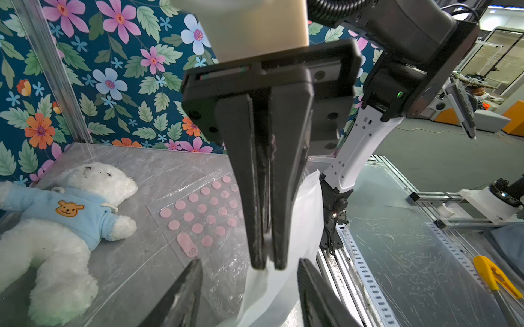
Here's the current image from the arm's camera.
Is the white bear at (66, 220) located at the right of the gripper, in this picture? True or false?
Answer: False
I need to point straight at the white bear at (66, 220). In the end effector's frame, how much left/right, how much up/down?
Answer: The gripper should go 0.339m left and 0.148m down.
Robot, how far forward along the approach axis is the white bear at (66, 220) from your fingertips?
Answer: Close to 0.191m.
